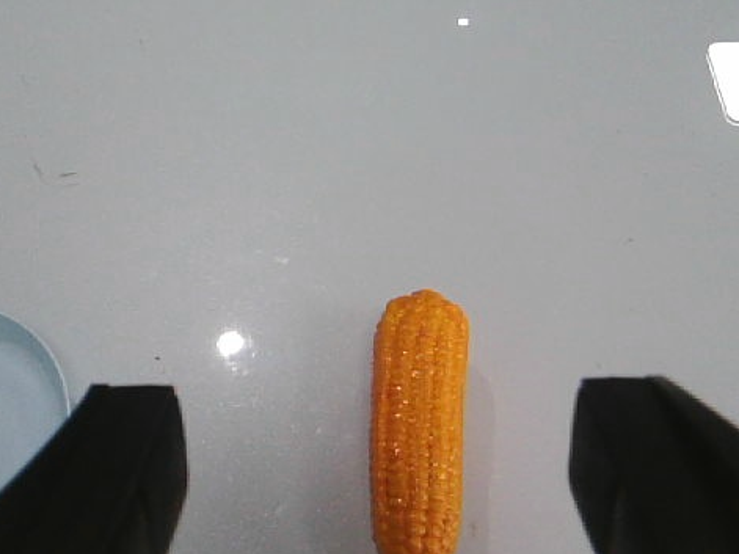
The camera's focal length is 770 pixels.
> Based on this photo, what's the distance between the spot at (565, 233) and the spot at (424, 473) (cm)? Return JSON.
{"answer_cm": 18.6}
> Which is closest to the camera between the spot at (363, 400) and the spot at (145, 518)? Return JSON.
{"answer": "spot at (145, 518)"}
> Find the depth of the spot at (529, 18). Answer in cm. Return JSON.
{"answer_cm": 56.7}
